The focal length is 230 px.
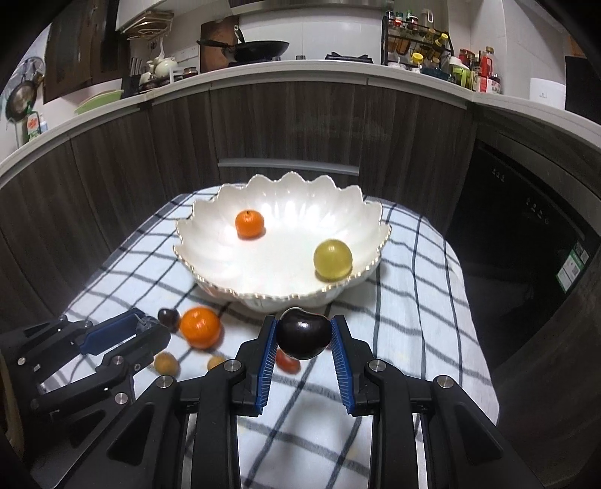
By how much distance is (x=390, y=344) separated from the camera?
0.22 meters

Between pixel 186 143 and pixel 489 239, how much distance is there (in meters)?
1.19

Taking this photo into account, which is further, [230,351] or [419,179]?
[419,179]

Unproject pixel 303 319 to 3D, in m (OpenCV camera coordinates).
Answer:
(0.000, 0.030, 0.113)

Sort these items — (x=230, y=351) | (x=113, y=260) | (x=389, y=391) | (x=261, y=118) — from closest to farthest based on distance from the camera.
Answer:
(x=389, y=391), (x=230, y=351), (x=113, y=260), (x=261, y=118)

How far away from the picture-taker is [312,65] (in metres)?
0.55

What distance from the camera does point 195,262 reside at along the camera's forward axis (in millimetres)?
268

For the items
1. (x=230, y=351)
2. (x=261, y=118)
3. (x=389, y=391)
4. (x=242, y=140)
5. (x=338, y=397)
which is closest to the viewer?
(x=389, y=391)

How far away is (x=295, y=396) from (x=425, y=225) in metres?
0.37

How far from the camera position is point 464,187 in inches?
25.80

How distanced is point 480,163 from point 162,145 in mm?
1305

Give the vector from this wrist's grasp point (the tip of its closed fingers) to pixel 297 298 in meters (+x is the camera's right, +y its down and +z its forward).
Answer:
(-0.007, -0.002, 0.074)

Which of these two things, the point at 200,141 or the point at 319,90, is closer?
the point at 319,90

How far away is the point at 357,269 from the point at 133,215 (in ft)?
3.51

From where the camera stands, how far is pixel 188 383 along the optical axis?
6.8 cm

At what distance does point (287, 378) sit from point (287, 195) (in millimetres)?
302

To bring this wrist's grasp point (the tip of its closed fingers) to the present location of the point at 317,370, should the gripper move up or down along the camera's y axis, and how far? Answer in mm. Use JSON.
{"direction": "down", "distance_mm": 70}

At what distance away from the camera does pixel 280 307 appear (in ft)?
0.71

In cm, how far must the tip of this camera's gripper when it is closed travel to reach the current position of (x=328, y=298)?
8.9

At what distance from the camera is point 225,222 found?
362mm

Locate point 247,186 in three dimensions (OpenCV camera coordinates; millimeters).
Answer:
(-99, -129, 387)

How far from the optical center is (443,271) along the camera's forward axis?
29.9 centimetres

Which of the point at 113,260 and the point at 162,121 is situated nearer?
the point at 113,260

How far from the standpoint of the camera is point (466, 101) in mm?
497

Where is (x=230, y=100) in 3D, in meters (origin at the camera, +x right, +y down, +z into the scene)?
(-0.277, -0.599, 0.691)

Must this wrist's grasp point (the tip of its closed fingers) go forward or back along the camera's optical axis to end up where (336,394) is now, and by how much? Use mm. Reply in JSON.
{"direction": "forward", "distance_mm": 56}

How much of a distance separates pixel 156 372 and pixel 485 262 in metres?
0.77
